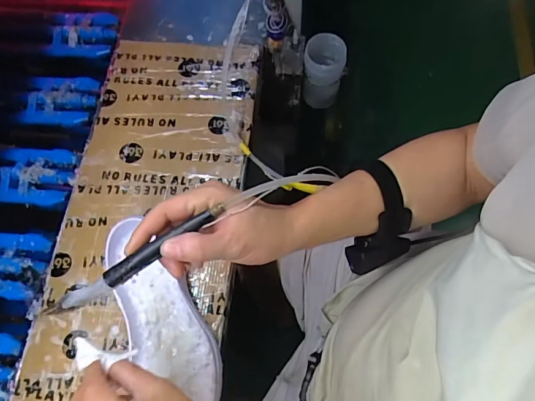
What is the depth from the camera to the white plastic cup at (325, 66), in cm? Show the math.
Edges: (325, 32), (322, 109)
True size across the view ≈ 14.3 cm
Size in the image = sqrt((325 - 322)^2 + (109 - 32)^2) = 77 px
Focal length ≈ 400 px
Distance from the camera = focal length * true size / size in the image = 400 * 14.3 / 77 = 74.3 cm
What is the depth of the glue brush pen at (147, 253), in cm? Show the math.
Edges: (54, 313), (223, 207)
True size across the view ≈ 16.1 cm
Size in the image = sqrt((223 - 54)^2 + (313 - 207)^2) = 199 px
Distance from the camera = focal length * true size / size in the image = 400 * 16.1 / 199 = 32.4 cm
